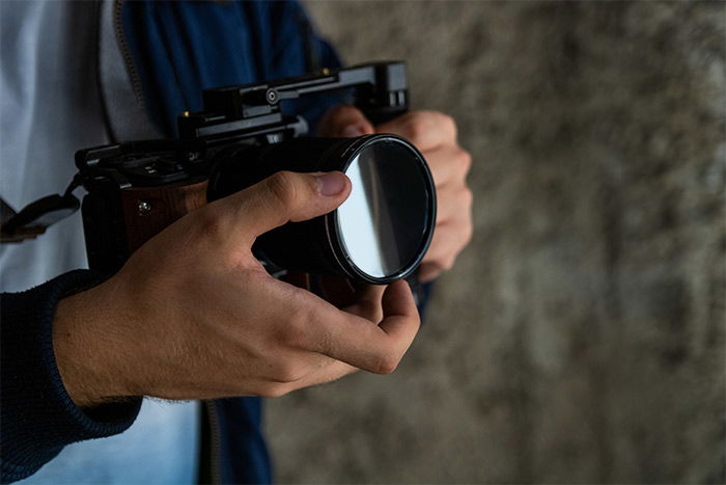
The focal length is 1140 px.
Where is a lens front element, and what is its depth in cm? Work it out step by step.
Position in the image: (386, 210)
Edge pixels: (380, 281), (392, 136)
Size in pixels = sqrt((392 - 380)**2 + (281 - 136)**2) = 145 px
Real size ~ 7.1 cm
Depth = focal length * real size / size in pixels = 1140 * 7.1 / 145 = 55.8 cm
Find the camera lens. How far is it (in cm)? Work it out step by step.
Position in the image: (359, 221)
Edge pixels: (212, 171), (431, 227)
Size in pixels = sqrt((431 - 212)**2 + (227 - 171)**2) = 226 px
Real size ~ 11.0 cm
Depth = focal length * real size / size in pixels = 1140 * 11.0 / 226 = 55.5 cm
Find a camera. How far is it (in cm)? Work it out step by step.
Position in the image: (259, 153)
Edge pixels: (76, 181), (430, 174)
Size in pixels = sqrt((430 - 76)**2 + (181 - 174)**2) = 354 px
Real size ~ 17.4 cm
Depth = focal length * real size / size in pixels = 1140 * 17.4 / 354 = 56.0 cm
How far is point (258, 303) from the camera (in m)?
0.495
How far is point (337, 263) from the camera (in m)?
0.527
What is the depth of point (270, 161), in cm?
56.2
